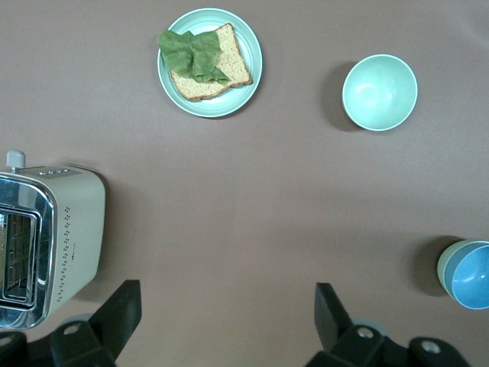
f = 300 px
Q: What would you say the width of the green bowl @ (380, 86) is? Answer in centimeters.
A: Around 13.2cm, I'd say.
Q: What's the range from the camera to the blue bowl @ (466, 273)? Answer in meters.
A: The camera is 0.607m from the blue bowl @ (466, 273).
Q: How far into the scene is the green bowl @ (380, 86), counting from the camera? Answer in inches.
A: Estimated at 22.6in.
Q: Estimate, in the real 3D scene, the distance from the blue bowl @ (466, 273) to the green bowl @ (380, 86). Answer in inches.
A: roughly 16.7in
